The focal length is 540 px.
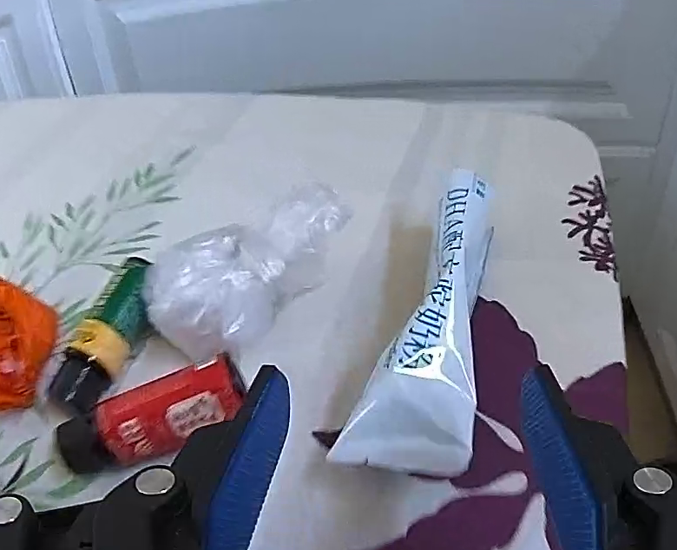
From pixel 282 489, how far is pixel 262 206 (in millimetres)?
150

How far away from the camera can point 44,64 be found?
1.856 feet

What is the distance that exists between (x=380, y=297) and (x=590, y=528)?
15.2cm

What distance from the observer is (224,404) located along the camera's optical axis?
16.5 cm

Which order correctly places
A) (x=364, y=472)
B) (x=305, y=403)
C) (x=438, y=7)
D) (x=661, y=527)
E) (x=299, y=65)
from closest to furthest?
(x=661, y=527), (x=364, y=472), (x=305, y=403), (x=438, y=7), (x=299, y=65)

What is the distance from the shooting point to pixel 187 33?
54.8 cm

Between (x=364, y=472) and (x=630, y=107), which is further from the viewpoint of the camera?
(x=630, y=107)

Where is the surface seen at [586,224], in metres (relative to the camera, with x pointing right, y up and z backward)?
(0.116, 0.023, -0.233)

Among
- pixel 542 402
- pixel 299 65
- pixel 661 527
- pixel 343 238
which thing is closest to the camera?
pixel 661 527

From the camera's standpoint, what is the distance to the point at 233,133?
32.9 centimetres

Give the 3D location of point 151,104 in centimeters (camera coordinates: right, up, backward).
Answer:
(-14.6, 12.7, -37.9)

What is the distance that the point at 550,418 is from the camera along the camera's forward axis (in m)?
0.10

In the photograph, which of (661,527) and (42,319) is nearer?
(661,527)

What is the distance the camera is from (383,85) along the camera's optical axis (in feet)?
1.92

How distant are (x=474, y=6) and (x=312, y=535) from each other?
540 millimetres

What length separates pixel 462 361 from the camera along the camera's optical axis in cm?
16.0

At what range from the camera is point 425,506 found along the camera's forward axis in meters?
0.15

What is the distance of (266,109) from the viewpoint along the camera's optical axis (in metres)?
0.35

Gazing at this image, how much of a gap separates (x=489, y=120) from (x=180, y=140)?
198 millimetres

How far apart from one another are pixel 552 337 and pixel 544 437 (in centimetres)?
9.9

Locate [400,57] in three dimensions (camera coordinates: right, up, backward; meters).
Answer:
(0.065, 0.242, -0.561)

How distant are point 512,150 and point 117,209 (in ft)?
0.74
